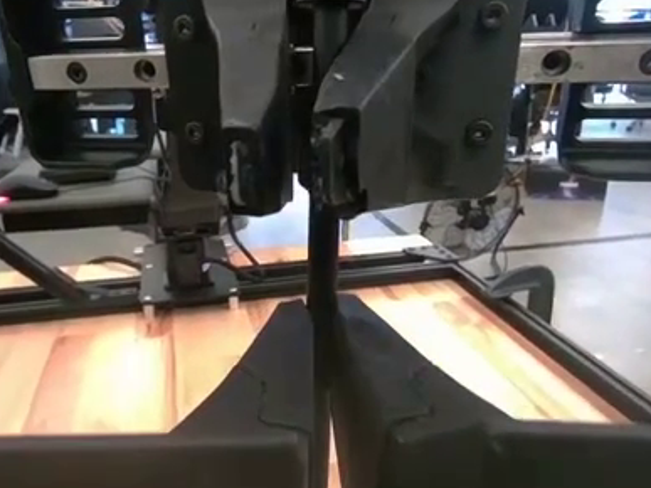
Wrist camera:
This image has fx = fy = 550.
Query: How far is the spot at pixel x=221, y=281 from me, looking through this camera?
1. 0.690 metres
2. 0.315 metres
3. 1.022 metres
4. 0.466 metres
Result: 1. 0.690 metres
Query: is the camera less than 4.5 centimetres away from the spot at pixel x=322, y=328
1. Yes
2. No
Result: 2. No
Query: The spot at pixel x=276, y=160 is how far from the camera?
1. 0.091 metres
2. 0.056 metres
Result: 1. 0.091 metres
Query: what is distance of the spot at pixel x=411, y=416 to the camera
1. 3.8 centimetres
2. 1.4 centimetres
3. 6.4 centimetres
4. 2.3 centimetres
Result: 3. 6.4 centimetres
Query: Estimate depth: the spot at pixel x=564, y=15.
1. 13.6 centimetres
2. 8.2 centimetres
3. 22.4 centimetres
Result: 1. 13.6 centimetres
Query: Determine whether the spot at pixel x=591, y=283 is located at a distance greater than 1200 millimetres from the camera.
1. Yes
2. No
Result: 1. Yes
